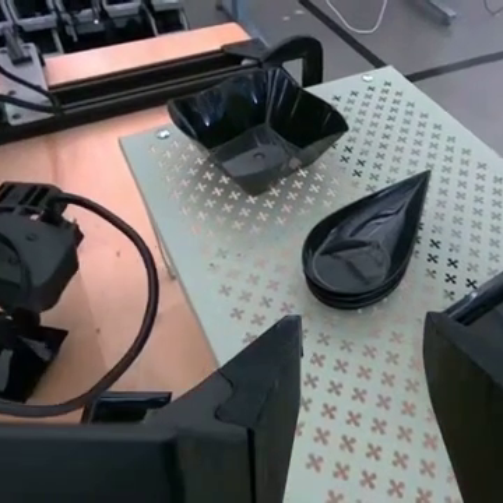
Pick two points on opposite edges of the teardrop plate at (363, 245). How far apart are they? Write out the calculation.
Physical size ≈ 5.2 cm
Edges: (355, 201), (397, 286)
Size in the image = √((397 - 355)² + (286 - 201)²) = 95 px
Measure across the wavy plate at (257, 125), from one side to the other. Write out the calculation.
Physical size ≈ 7.9 cm
Edges: (212, 162), (294, 80)
Size in the image = √((294 - 212)² + (162 - 80)²) = 116 px
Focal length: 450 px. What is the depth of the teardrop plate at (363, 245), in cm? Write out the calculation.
Distance = focal length · physical size / size in the image = 450 · 5.2 / 95 = 24.6 cm
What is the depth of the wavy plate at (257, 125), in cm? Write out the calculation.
Distance = focal length · physical size / size in the image = 450 · 7.9 / 116 = 30.6 cm
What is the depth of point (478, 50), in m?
2.50
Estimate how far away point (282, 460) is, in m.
0.08
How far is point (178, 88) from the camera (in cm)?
59.3
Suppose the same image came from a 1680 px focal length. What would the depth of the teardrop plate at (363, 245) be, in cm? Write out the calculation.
Distance = focal length · physical size / size in the image = 1680 · 5.2 / 95 = 92.0 cm
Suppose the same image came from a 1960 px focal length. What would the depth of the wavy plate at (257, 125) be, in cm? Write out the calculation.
Distance = focal length · physical size / size in the image = 1960 · 7.9 / 116 = 133.5 cm
